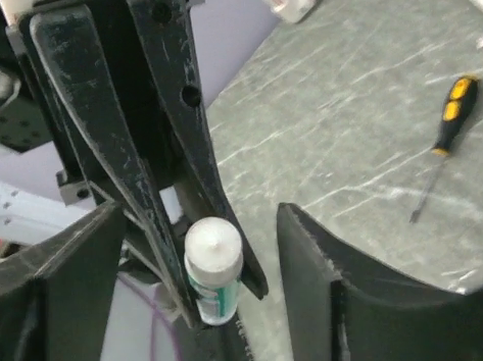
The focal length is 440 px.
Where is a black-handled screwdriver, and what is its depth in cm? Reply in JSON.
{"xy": [457, 106], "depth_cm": 43.9}
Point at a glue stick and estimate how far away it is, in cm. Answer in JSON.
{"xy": [214, 243], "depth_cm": 13.9}
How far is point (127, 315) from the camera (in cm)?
78.8
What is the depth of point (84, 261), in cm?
10.5
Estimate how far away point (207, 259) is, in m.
0.139
